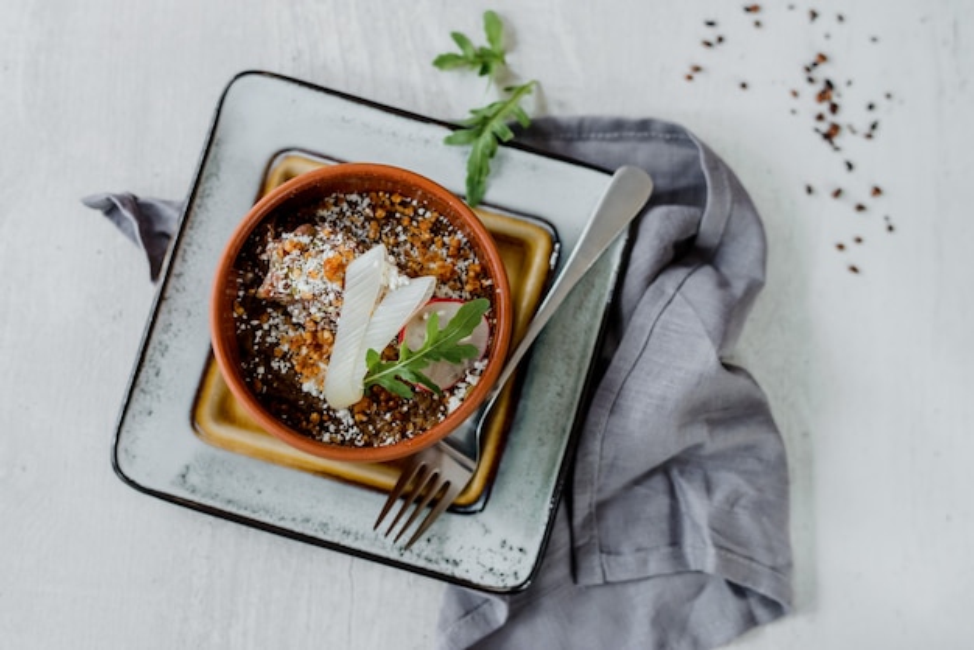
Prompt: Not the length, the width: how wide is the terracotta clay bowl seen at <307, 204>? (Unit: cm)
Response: 13 centimeters

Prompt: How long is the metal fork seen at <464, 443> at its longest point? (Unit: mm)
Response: 200 millimeters

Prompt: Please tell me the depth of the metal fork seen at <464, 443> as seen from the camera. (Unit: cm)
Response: 68 centimeters

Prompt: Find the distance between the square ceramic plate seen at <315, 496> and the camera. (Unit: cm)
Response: 68 centimeters

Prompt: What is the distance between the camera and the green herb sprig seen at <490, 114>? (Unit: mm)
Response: 695 millimeters

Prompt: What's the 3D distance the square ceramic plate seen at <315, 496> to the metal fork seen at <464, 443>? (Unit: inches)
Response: 3 inches

